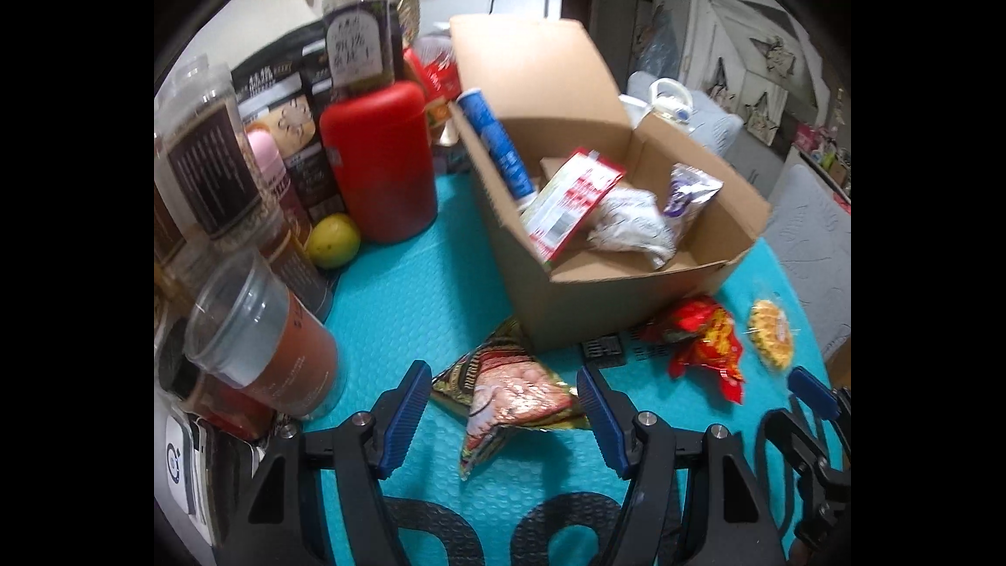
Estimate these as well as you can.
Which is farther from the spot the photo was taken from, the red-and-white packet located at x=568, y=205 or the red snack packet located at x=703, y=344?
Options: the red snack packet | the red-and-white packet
the red-and-white packet
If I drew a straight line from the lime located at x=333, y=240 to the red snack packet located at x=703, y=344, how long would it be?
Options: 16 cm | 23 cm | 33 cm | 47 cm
33 cm
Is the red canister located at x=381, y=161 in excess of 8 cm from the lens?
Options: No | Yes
Yes
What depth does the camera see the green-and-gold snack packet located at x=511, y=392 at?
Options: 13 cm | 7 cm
13 cm
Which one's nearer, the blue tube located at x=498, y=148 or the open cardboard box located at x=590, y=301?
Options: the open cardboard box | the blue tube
the open cardboard box
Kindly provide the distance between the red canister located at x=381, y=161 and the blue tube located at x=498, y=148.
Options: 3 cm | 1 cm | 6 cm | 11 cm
11 cm
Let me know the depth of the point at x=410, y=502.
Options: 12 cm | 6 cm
12 cm
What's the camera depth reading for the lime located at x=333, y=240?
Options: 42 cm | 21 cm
21 cm
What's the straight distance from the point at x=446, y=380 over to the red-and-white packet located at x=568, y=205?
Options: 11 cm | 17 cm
17 cm
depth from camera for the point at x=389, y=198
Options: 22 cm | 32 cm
22 cm
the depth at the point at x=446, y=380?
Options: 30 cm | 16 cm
16 cm
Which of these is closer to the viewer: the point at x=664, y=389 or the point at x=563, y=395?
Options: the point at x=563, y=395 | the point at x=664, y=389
the point at x=563, y=395
